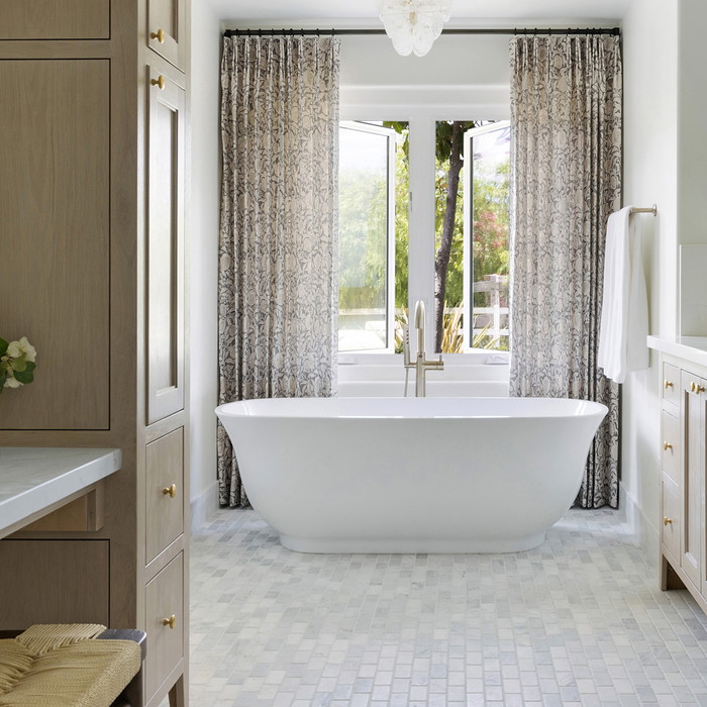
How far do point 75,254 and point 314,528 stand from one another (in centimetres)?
211

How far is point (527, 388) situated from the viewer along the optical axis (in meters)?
4.66

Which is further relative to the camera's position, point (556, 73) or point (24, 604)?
point (556, 73)

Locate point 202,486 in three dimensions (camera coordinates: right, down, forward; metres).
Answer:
(-0.72, 0.63, 4.55)

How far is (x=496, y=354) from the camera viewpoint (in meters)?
4.89

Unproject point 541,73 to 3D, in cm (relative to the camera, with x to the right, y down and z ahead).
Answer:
(94, -141, 456)

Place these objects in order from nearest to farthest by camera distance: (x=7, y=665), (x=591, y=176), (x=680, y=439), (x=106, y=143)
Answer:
(x=7, y=665), (x=106, y=143), (x=680, y=439), (x=591, y=176)

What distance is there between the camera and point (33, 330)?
2103 millimetres

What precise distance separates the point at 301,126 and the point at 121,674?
3.44 metres

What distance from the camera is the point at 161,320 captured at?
2287 millimetres

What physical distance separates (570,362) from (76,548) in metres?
3.04

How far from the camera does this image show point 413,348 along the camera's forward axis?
483cm

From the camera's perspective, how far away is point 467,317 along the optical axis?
194 inches

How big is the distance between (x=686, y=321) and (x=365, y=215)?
200cm

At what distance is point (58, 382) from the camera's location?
2.11 metres

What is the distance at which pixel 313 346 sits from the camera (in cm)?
470

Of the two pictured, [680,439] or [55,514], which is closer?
[55,514]

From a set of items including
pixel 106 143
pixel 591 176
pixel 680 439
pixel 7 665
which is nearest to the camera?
pixel 7 665

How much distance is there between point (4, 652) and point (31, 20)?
1307 millimetres

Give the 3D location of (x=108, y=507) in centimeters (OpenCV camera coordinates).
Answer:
(-54, 33, 210)

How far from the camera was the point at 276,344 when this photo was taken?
15.3 ft

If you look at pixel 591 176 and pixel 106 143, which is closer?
pixel 106 143

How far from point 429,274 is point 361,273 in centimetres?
37
